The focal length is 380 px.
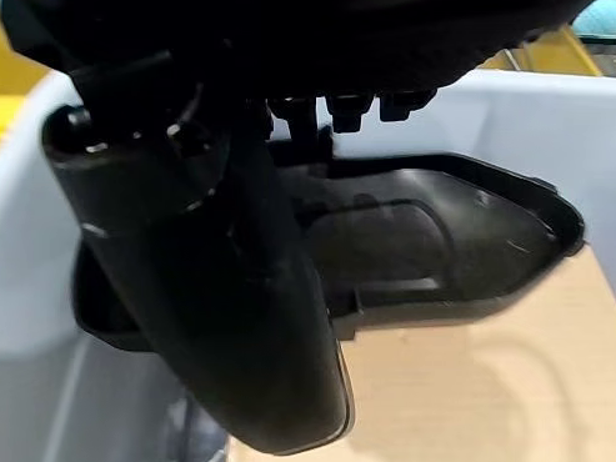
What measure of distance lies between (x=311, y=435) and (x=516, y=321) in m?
0.173

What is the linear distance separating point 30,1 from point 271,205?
0.040 meters

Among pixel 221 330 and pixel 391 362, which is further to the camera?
pixel 391 362

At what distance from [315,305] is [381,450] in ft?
0.470

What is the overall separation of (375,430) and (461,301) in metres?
0.080

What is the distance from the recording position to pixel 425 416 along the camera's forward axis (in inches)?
7.45

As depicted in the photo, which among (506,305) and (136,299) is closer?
(136,299)

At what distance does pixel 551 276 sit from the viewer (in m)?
0.231

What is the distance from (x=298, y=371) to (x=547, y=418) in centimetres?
17.7

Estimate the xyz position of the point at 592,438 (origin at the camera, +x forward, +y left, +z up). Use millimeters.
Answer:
(181, -139, -101)

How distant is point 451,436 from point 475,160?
156 mm

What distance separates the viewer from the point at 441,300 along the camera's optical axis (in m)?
0.195

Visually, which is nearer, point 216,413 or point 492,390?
point 216,413

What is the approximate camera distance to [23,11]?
47mm

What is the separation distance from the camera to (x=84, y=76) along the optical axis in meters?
0.052

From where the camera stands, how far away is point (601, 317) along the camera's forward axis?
0.214m

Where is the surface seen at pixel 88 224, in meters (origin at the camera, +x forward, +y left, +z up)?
(0.056, 0.033, 0.001)

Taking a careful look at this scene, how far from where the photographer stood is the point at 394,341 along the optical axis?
21.3cm

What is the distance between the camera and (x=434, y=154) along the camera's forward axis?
256 mm

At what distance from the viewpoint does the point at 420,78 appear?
0.064 m

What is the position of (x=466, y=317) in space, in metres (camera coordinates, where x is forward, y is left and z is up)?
(0.212, -0.090, -0.049)
